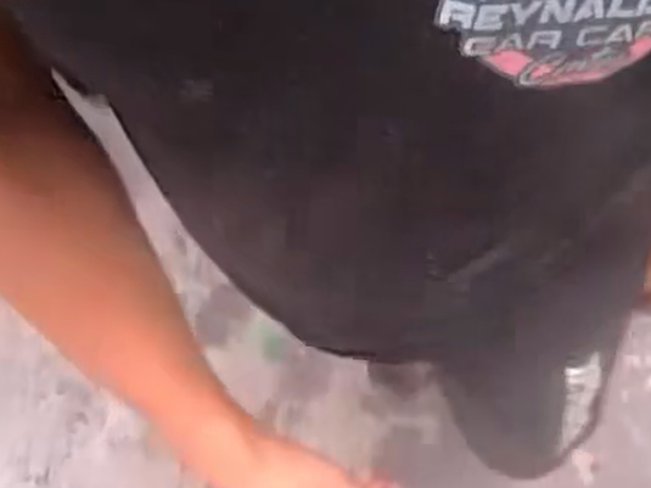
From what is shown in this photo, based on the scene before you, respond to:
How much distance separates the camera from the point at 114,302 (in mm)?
469

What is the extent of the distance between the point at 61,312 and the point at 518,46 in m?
0.28

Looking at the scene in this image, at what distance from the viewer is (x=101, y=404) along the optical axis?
57.60 inches

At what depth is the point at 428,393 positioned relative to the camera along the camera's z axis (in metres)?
1.34

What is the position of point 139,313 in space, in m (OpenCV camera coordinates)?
(-0.094, 0.036, 0.481)

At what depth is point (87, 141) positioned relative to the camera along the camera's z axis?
18.73 inches

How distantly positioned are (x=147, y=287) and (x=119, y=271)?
0.061 feet

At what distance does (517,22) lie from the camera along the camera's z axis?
25.9 centimetres

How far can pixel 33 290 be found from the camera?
0.44 meters

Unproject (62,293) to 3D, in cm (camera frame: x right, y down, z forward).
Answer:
(-12.3, 2.4, 45.0)

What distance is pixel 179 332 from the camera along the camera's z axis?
497 mm

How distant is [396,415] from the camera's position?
131.9cm

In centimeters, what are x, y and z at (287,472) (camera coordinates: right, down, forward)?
(-2.0, 13.0, 50.9)

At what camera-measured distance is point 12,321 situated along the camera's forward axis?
151.9 cm
